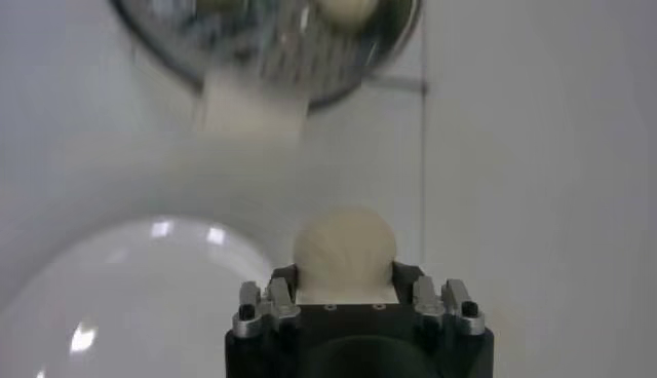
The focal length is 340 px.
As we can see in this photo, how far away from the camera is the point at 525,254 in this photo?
1.455 ft

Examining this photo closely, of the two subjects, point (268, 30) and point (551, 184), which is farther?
point (551, 184)

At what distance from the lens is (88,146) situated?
387mm

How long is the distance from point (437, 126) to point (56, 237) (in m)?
0.571

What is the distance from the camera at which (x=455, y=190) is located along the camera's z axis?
0.555 m

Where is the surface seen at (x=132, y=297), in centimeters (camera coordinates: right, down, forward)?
(-22.8, 11.7, 38.6)

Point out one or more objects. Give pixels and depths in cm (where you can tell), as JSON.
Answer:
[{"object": "baozi", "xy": [346, 247]}, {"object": "steamer", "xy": [268, 41], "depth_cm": 34.0}]

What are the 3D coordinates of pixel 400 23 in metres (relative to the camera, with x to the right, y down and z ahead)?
(0.071, -0.176, 0.344)

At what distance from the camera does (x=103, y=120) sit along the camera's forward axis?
395 mm

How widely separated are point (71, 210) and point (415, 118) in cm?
51.5

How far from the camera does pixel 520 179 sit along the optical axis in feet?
1.505

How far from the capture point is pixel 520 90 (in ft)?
1.540

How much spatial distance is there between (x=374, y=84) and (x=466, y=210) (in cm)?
25.4

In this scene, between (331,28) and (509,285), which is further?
(509,285)

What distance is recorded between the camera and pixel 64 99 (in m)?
0.381

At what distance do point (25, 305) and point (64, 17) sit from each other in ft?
1.047

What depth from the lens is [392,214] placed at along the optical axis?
0.558 m

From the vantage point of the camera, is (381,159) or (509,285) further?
(381,159)
